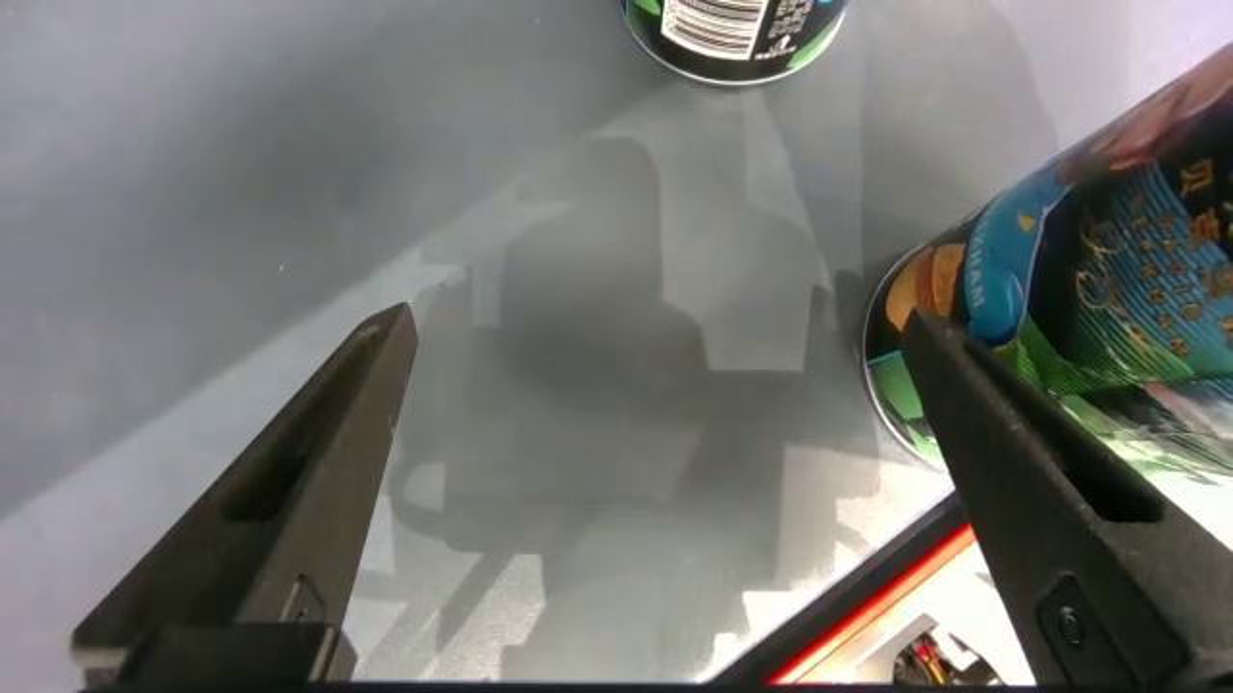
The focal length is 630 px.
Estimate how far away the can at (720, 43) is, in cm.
17.7
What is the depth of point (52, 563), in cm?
16.5
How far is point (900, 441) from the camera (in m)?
0.163
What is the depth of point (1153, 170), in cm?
8.5
